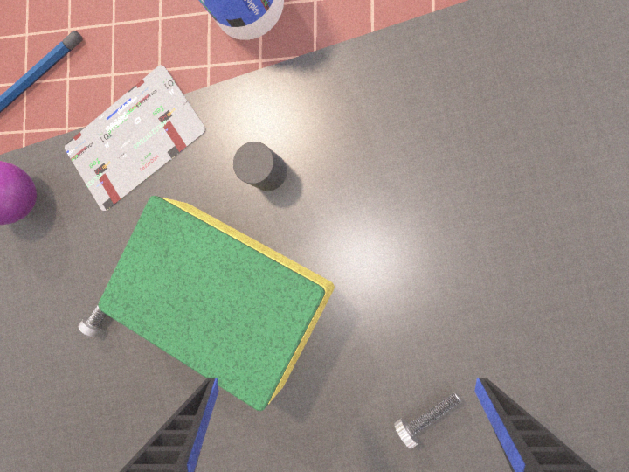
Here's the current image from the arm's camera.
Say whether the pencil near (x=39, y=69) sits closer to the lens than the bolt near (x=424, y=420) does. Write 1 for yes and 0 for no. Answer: 0
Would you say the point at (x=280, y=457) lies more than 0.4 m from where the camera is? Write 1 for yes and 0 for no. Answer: 0
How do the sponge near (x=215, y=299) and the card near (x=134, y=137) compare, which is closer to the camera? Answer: sponge
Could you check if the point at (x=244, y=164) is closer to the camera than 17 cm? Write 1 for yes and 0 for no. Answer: 0
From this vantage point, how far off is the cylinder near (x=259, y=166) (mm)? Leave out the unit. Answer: 219
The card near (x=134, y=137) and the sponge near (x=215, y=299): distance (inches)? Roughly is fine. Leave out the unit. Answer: 5
